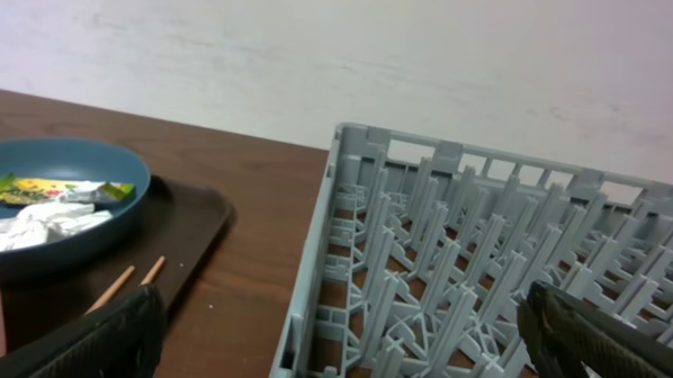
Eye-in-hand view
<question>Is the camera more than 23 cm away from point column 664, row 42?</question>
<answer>Yes</answer>
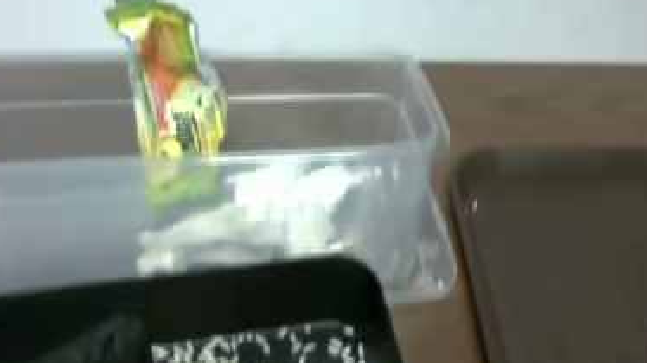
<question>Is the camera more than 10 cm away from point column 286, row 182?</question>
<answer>Yes</answer>
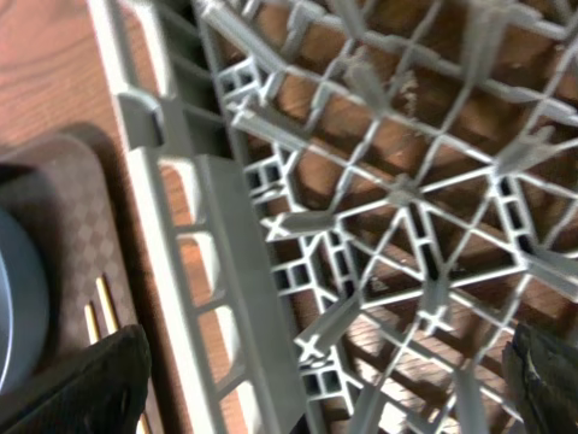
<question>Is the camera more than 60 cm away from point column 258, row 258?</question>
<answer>No</answer>
